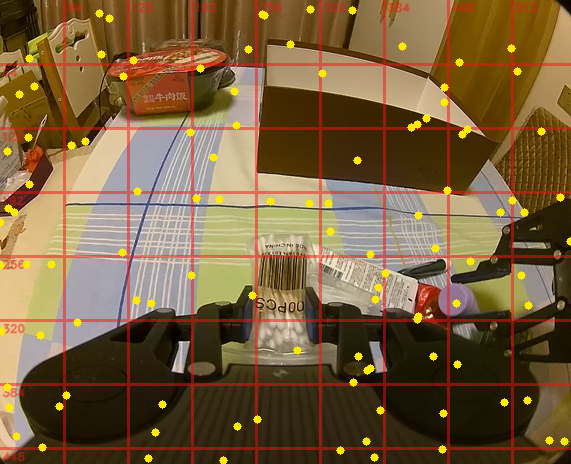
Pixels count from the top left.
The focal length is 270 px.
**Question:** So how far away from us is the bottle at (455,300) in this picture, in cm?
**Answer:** 18.0 cm

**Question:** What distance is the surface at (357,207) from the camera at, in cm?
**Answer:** 30.7 cm

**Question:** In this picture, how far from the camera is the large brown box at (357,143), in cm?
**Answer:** 28.7 cm

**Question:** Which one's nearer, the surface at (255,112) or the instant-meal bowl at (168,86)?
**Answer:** the instant-meal bowl at (168,86)

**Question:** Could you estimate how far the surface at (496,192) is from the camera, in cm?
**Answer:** 38.6 cm

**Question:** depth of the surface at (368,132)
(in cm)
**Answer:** 27.4 cm

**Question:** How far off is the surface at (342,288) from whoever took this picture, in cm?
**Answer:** 21.4 cm

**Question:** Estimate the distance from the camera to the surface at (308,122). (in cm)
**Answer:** 26.5 cm

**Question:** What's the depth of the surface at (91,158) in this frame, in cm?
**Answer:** 30.9 cm

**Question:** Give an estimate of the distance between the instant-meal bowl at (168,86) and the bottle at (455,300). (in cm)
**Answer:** 44.2 cm

